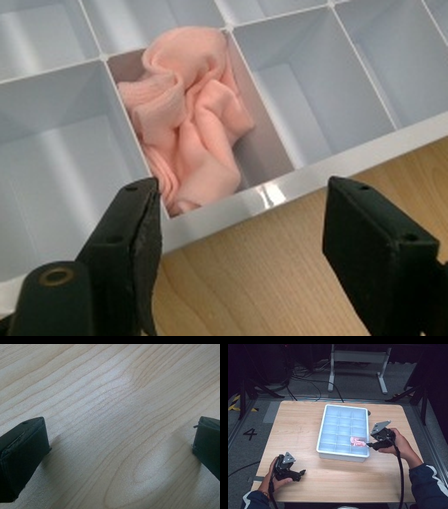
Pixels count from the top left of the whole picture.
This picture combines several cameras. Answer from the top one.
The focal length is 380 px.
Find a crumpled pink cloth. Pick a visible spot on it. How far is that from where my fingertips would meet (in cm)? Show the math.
Where the fingertips would meet: pixel (242, 201), depth ~ 11.2 cm
Crumpled pink cloth: pixel (190, 119), depth ~ 17.8 cm
Forward = object depth - fingertip depth = 17.8 - 11.2 = 6.6 cm
Right of the fingertips ~ -1.9 cm
Down from the fingertips ~ -3.5 cm
Straight-line distance = sqrt(forward**2 + right**2 + down**2) = sqrt(6.6**2 + (-1.9)**2 + (-3.5)**2) = 7.7 cm
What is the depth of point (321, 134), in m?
0.231
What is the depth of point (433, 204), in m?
0.241
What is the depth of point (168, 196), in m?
0.162
